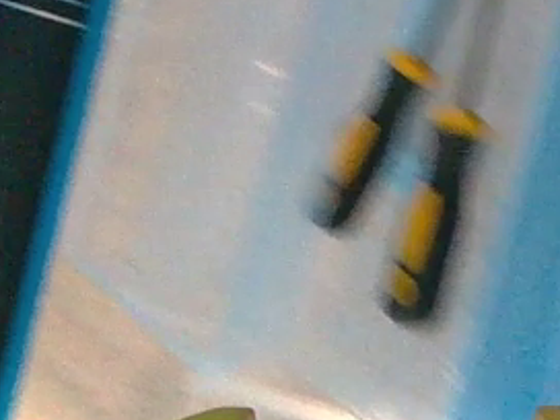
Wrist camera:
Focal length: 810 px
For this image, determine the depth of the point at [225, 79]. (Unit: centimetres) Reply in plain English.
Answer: Looks like 49.9 cm.
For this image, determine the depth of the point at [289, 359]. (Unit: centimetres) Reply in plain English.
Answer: Looks like 40.2 cm.
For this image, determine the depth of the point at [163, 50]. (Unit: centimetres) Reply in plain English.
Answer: Looks like 57.9 cm.
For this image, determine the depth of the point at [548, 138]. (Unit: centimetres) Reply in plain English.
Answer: Looks like 22.9 cm.
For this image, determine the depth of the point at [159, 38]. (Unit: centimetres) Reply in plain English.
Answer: Looks like 59.0 cm.
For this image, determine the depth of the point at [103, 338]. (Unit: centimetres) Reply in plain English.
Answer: Looks like 57.6 cm.
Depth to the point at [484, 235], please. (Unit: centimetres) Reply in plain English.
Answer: It's 23.4 cm away.
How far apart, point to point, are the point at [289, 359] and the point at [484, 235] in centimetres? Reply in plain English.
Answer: About 18.8 cm.
